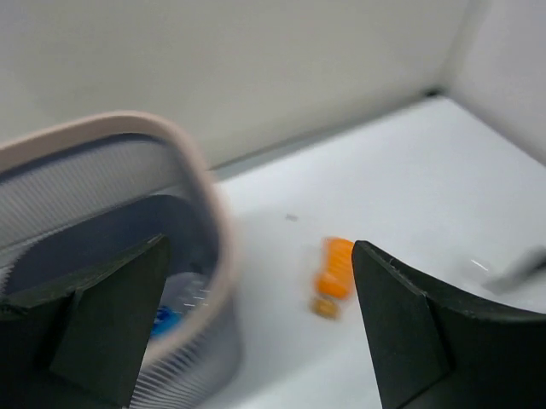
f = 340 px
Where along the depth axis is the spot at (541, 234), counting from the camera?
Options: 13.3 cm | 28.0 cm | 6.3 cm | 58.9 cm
58.9 cm
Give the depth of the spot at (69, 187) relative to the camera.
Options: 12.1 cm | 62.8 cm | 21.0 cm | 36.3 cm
36.3 cm
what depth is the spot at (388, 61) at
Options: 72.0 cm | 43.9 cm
72.0 cm
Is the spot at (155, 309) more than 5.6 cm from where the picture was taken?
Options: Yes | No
Yes
